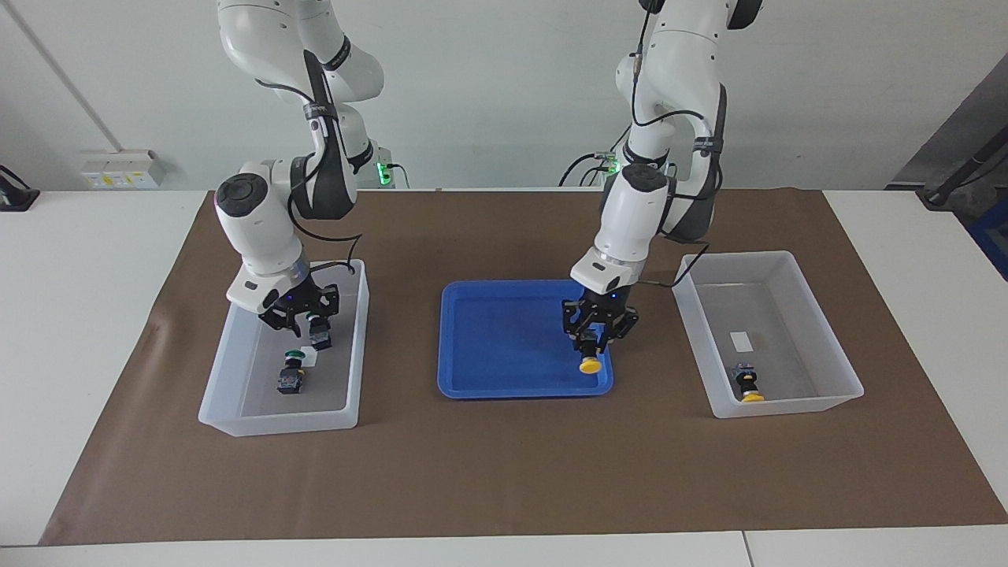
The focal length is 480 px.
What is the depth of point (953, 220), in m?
1.23
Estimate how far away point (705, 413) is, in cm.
90.8
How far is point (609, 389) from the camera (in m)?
0.92
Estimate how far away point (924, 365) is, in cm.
99.2
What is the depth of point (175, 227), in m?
1.15
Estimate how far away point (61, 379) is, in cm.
91.8
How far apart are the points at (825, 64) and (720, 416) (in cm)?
145.9
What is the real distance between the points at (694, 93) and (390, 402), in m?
0.74
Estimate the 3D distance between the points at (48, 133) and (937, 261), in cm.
278.6
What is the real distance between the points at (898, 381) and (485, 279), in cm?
86.2
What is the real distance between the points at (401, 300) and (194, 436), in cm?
44.5
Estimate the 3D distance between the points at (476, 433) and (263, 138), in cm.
151.3
